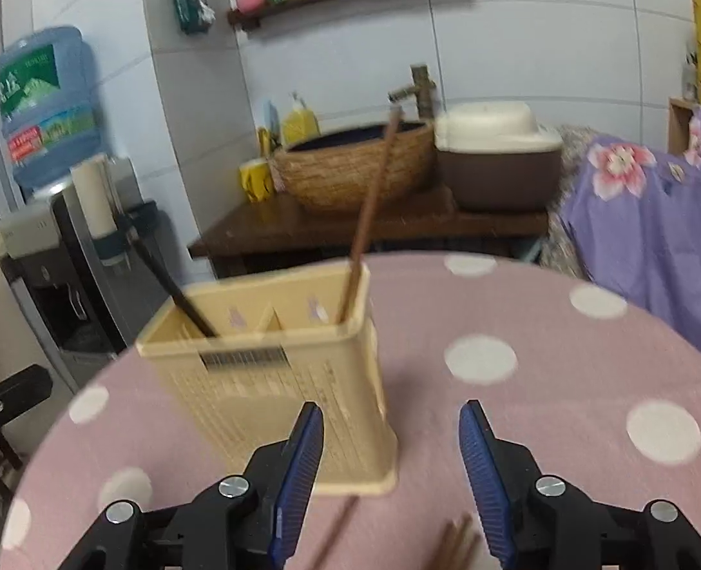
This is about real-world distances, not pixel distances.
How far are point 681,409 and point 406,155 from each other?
0.653m

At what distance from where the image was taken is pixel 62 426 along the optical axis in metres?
0.401

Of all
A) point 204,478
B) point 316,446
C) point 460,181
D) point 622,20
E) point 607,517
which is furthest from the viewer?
point 622,20

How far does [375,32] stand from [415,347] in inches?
37.54

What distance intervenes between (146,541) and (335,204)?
30.88 inches

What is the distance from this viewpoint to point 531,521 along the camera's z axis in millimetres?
64

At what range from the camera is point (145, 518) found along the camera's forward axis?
0.219 feet

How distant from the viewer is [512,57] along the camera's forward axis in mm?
895

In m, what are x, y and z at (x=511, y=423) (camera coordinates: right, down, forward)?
(0.132, 0.114, 0.294)

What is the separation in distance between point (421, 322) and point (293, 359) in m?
0.269

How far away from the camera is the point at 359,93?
1063mm

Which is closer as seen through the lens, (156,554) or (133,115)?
(156,554)

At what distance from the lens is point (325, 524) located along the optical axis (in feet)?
0.827

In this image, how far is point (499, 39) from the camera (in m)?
0.877

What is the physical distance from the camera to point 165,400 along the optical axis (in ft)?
1.360

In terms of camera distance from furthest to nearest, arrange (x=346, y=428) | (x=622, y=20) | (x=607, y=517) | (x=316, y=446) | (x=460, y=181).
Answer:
1. (x=622, y=20)
2. (x=460, y=181)
3. (x=346, y=428)
4. (x=316, y=446)
5. (x=607, y=517)

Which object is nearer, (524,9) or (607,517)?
(607,517)

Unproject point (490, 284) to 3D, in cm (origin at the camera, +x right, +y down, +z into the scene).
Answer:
(17.9, -0.3, 48.6)

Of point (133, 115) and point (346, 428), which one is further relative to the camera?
point (133, 115)

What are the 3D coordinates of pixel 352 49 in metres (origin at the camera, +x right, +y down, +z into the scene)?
(-0.011, -0.676, 0.998)

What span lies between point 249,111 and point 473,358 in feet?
3.586

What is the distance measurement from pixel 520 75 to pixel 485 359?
91.8 cm

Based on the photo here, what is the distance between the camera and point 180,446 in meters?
0.346
